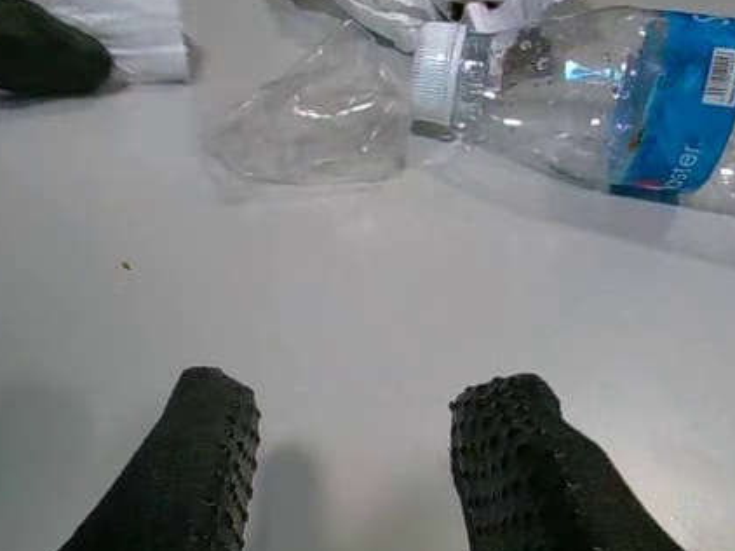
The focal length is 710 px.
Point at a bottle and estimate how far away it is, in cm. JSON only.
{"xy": [723, 115], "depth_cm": 19.2}
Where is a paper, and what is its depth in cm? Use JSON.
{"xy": [131, 11], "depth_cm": 22.7}
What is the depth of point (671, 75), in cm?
19.2
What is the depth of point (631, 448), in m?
0.158
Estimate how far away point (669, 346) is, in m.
0.179
